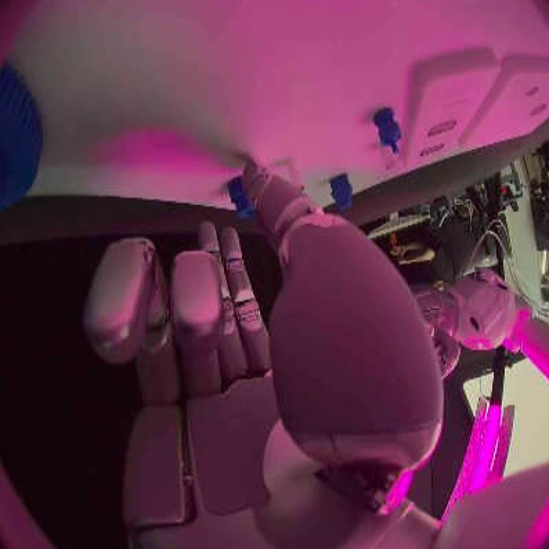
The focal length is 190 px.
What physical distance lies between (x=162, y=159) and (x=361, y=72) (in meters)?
0.102

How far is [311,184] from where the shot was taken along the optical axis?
171 mm

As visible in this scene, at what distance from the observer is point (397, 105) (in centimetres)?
7.8

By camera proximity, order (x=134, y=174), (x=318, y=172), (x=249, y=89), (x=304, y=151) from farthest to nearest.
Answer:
(x=318, y=172) → (x=304, y=151) → (x=134, y=174) → (x=249, y=89)

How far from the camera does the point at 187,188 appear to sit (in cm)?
11.7

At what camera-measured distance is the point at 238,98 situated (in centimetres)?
6.3

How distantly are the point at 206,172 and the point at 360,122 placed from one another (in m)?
0.099

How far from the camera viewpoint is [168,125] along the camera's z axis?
6.3cm

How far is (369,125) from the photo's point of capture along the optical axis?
0.095 metres

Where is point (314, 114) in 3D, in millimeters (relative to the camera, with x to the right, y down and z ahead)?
(20, -66, 81)

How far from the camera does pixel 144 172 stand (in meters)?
0.084

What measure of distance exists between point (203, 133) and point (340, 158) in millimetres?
107

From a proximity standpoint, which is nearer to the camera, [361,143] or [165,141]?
[165,141]

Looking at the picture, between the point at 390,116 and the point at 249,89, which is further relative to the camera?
the point at 390,116

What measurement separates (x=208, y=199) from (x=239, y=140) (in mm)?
66

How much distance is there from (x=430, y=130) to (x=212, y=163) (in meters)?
0.152

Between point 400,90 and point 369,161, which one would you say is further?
point 369,161

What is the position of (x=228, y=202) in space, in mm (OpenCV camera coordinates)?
(-41, -51, 159)

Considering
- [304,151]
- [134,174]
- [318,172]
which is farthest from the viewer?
[318,172]

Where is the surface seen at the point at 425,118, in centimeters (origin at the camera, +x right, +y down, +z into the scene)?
(9.3, -7.7, 7.6)

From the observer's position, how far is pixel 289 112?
7.8 centimetres

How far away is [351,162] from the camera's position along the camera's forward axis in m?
0.143
